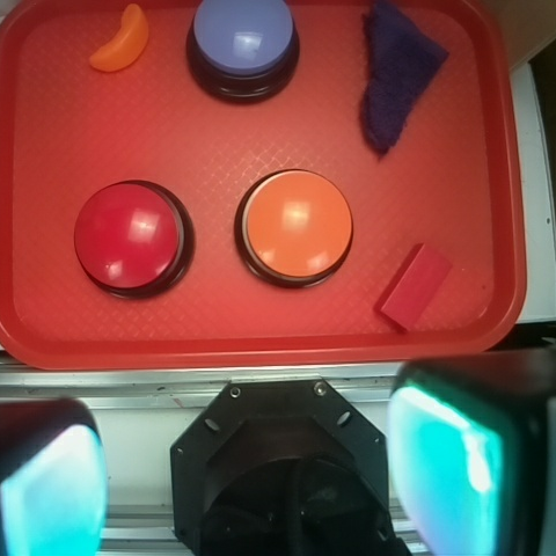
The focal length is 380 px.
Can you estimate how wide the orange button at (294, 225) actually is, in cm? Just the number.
7.7
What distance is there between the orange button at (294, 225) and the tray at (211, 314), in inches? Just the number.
3.6
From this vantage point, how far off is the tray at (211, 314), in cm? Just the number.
29.2
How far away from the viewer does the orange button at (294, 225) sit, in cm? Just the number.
26.2
